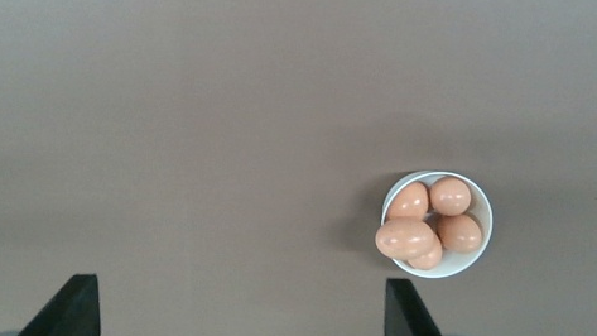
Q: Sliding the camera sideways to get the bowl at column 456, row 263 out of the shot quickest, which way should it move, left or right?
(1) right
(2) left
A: 2
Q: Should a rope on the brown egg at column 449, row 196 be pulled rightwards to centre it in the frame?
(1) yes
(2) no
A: 2
